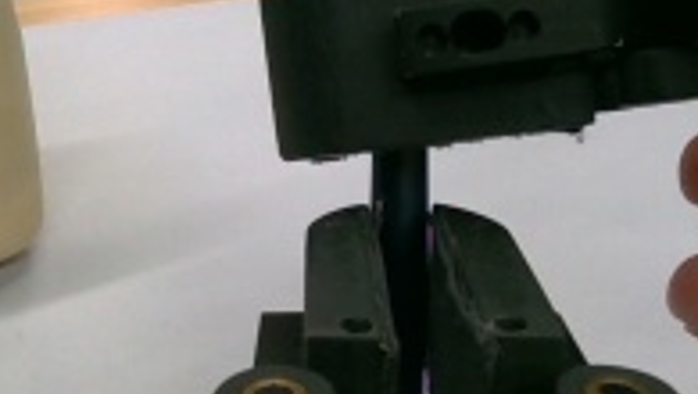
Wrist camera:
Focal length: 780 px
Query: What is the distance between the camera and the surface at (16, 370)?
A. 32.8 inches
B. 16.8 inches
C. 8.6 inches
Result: C
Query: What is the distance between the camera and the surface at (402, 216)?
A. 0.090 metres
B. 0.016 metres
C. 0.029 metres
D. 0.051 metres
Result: A
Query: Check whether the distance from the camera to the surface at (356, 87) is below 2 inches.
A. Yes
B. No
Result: B
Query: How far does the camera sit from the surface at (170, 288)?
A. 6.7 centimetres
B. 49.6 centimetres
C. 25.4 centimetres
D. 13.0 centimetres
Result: C
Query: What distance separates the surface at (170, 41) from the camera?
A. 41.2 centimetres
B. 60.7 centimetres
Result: A
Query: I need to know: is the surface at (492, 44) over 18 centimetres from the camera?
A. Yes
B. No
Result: B
